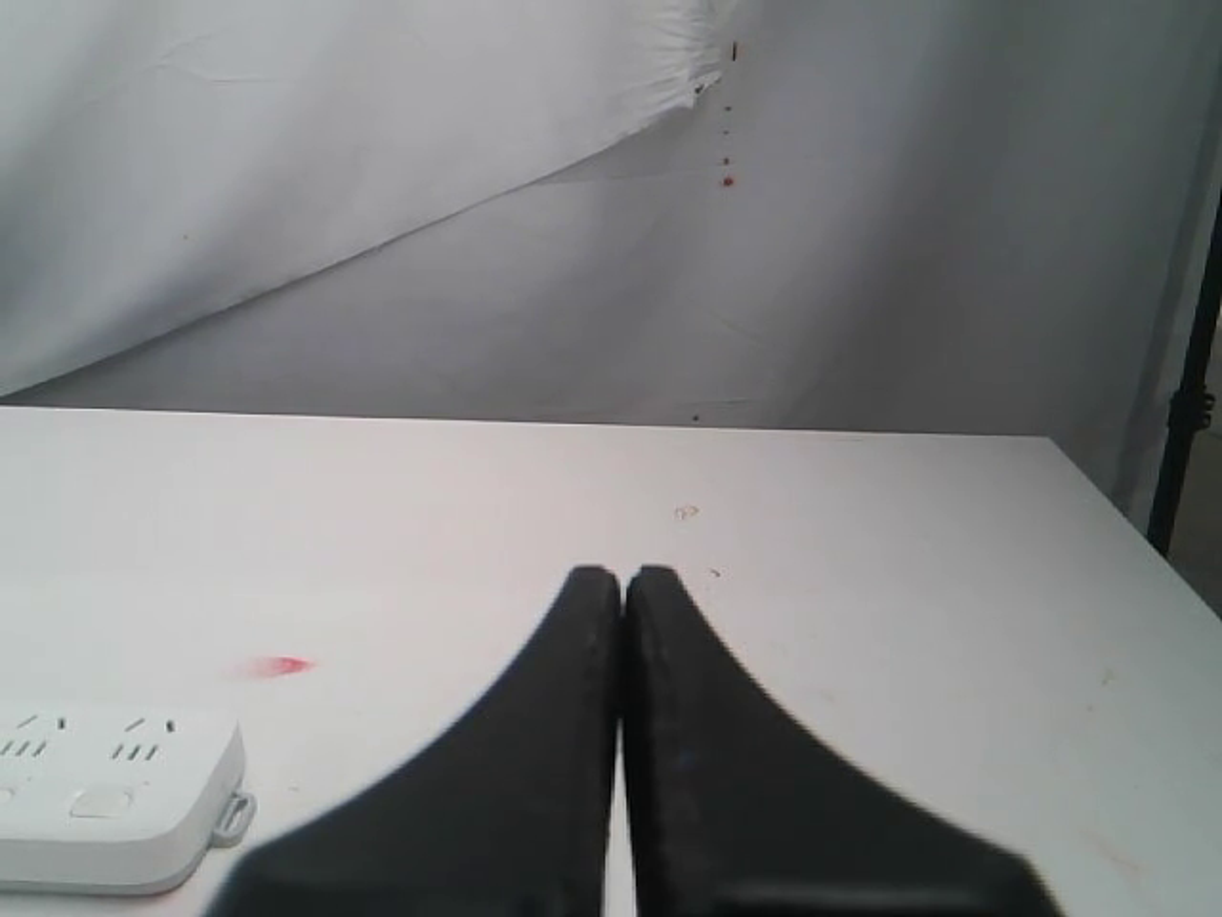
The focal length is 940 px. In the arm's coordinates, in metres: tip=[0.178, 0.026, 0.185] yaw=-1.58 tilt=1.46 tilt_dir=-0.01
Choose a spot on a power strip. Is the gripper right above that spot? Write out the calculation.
Power strip: pixel (105, 774)
Spot straight below the gripper: below the picture
Offset right in the picture ≈ -0.178 m
Offset up in the picture ≈ 0.158 m
Picture right, in the arm's axes = (cos(yaw), sin(yaw)) = (cos(-1.58), sin(-1.58)) = (-0.009, -1.000)
Picture up, in the arm's axes = (-sin(yaw), cos(yaw)) = (1.000, -0.009)
Move = offset right · picture right + offset up · picture up = -0.178 · (-0.009, -1.000) + 0.158 · (1.000, -0.009) = (0.160, 0.177) m
Goal = tip + move = (0.178, 0.026) + (0.160, 0.177) = (0.338, 0.203) m
Length of the move = √(0.160² + 0.177²) = 0.239 m
Lined up (within 0.02 m)? 0.239 ≥ 0.02, so no
